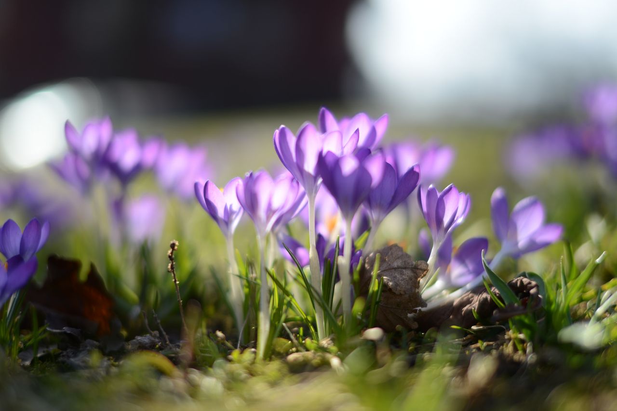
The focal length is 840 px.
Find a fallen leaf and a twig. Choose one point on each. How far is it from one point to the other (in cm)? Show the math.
Fallen leaf: pixel (73, 299), depth: about 46.8 cm
Twig: pixel (176, 281), depth: about 43.1 cm
Offset across the image: about 6.4 cm
Depth offset = 46.8 - 43.1 = 3.7 cm
Total distance = sqrt(offset across the image^2 + depth offset^2) = sqrt(6.4^2 + 3.7^2) = 7.4 cm
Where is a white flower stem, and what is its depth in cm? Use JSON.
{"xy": [315, 268], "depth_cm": 41.4}
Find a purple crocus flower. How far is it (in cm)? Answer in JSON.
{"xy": [267, 220], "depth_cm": 42.5}
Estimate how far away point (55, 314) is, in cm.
46.4
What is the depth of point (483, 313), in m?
0.439
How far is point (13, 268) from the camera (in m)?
0.409
